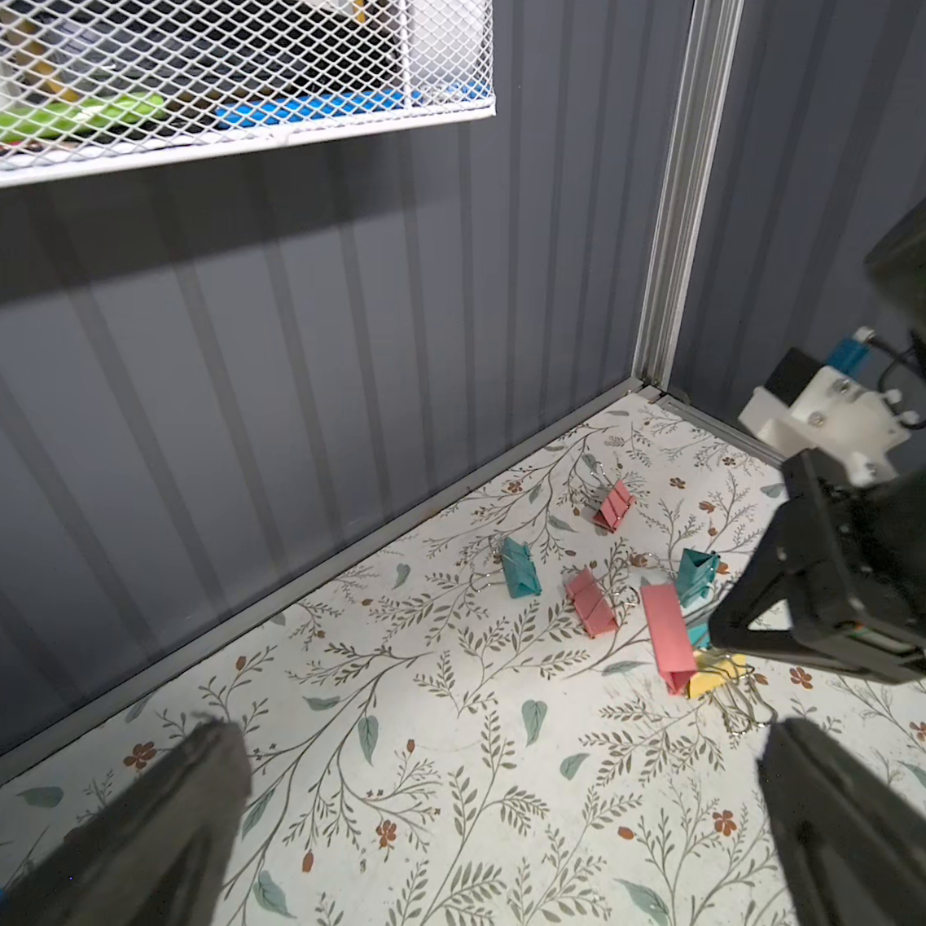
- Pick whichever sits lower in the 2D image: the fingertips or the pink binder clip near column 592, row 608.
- the fingertips
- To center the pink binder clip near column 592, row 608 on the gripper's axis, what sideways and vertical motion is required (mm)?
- 79 millimeters to the right, 237 millimeters down
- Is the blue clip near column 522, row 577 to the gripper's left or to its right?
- right
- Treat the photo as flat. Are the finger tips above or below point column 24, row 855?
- above
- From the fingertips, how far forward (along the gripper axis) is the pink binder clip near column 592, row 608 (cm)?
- 28.3 centimeters
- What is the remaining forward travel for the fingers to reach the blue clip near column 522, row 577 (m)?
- 0.309 meters
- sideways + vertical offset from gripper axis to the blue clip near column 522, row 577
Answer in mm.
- 22 millimeters to the right, 228 millimeters down
